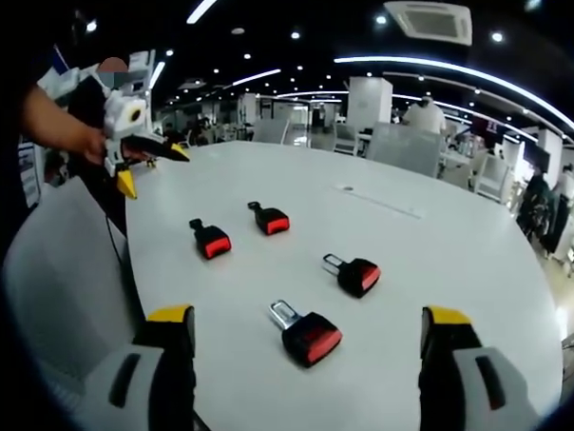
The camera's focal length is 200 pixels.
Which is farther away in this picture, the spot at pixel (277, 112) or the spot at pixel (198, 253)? the spot at pixel (277, 112)
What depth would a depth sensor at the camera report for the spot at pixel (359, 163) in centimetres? about 99.1cm
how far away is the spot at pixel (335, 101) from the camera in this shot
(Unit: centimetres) about 550.0cm
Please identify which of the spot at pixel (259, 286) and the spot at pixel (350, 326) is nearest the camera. the spot at pixel (350, 326)
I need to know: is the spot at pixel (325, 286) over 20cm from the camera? yes
